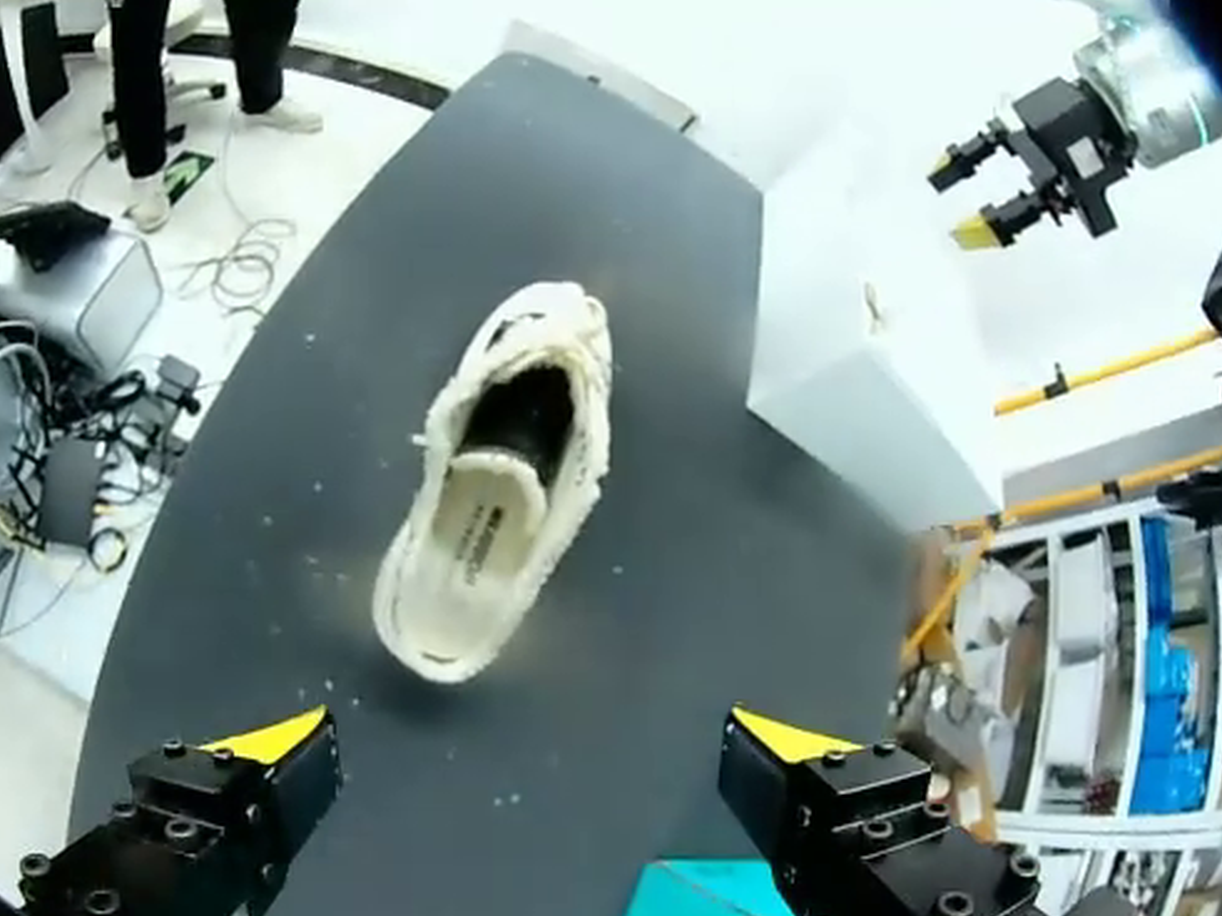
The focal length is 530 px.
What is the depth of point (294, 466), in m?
0.292
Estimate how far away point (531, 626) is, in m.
0.332
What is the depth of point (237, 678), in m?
0.260
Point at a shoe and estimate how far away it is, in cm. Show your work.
Pixel: (518, 421)
Opposite edges: (423, 458), (590, 508)
Apparent size = sqrt((590 - 423)**2 + (508 - 458)**2) = 174 px
Real size ~ 8.4 cm
Distance = focal length * real size / apparent size = 530 * 8.4 / 174 = 25.6 cm
